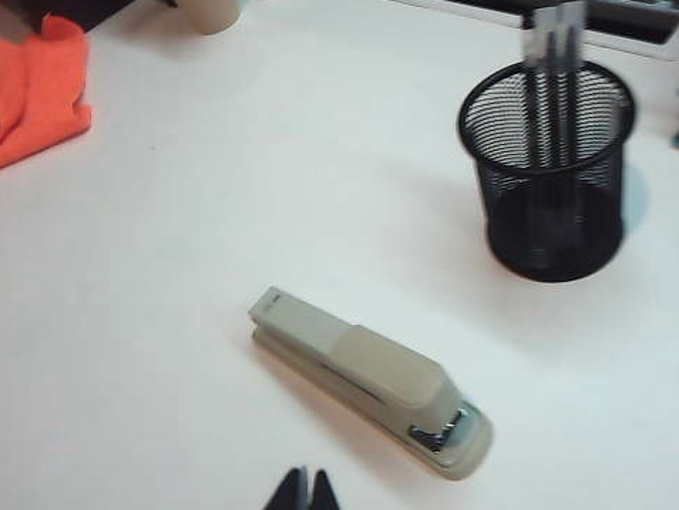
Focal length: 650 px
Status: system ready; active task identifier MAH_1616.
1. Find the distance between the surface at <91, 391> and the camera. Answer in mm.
437
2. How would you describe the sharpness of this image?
Somewhat soft and slightly blurry.
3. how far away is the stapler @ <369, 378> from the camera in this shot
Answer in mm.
320
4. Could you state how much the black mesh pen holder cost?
The price of the pen holder cannot be determined from the photo.
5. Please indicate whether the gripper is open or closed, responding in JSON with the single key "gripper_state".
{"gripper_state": "closed"}
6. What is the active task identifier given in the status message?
MAH_1616
